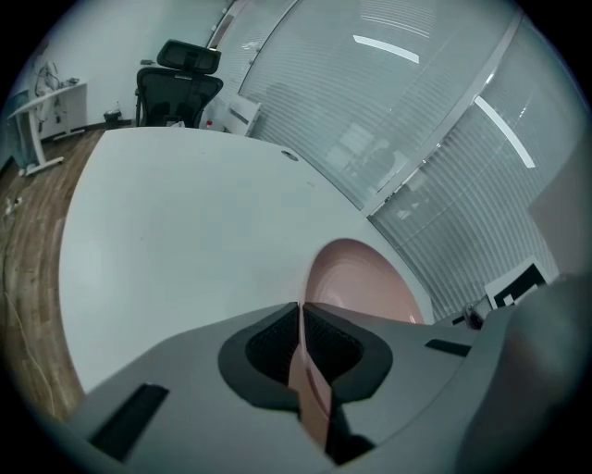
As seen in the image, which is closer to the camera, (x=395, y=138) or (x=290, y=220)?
(x=290, y=220)

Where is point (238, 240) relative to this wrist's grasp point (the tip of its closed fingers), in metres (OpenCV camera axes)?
(-0.072, -0.048, 0.036)

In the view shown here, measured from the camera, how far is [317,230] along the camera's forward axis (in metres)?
0.24

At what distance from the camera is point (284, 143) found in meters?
0.57

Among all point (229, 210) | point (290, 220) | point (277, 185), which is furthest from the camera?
point (277, 185)

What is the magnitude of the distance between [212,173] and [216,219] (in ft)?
0.33

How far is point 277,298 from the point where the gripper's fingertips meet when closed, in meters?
0.03

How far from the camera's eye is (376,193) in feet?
1.35

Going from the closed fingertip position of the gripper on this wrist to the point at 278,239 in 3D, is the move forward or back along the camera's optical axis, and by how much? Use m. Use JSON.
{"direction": "forward", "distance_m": 0.069}

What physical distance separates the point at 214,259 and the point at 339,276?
143mm

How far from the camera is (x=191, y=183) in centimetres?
15.5

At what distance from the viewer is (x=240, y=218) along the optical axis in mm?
167

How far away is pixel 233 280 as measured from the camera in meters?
0.12

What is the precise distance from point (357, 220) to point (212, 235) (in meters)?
0.36

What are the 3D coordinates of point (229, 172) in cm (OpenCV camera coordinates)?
(-11.6, -10.8, 21.5)

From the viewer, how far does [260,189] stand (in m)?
0.23

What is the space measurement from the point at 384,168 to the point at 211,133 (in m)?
0.51

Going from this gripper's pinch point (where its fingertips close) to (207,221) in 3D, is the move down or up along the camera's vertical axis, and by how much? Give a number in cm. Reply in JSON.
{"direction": "up", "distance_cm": 6.9}

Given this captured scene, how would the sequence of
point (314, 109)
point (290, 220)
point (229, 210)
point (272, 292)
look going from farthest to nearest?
point (314, 109) → point (290, 220) → point (229, 210) → point (272, 292)

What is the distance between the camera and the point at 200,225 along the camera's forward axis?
130 millimetres

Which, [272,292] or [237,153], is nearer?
[272,292]

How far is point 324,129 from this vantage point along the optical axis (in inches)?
17.70

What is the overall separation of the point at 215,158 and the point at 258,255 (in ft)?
0.69

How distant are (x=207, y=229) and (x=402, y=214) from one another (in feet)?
1.62

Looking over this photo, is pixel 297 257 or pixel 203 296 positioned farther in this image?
pixel 297 257

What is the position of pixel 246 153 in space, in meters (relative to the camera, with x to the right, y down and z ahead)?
(-0.122, -0.197, 0.296)

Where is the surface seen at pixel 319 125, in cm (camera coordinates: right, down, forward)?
(8.6, -42.5, 45.5)
